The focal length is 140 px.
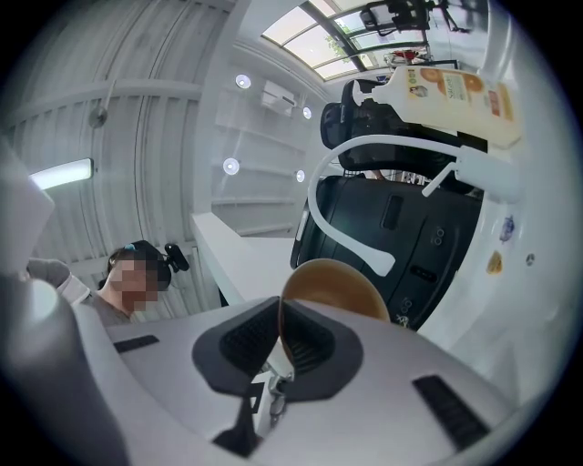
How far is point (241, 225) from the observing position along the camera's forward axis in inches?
175.00

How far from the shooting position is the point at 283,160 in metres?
4.61

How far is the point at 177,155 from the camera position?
1243mm

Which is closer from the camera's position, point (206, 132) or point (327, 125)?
point (327, 125)

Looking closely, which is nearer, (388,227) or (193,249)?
(388,227)

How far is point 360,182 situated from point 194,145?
5.218 ft

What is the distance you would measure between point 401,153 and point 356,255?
18.72 inches

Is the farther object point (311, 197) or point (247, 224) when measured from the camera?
point (247, 224)

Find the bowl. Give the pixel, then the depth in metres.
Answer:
[332, 286], 0.139 metres

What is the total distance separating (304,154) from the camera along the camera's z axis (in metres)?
5.03

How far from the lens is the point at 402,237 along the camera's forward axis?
1.134 ft

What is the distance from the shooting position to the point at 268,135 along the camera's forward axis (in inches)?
151.35

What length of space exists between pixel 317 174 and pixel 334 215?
0.31m

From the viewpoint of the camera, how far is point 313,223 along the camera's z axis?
0.56 meters

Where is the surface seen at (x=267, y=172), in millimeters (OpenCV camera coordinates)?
(-583, -2011, 4366)

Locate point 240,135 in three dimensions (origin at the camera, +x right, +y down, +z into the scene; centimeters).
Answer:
(-124.3, -276.8, 333.1)

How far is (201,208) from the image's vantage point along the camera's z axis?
143.0cm

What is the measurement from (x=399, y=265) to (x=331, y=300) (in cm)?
36.8
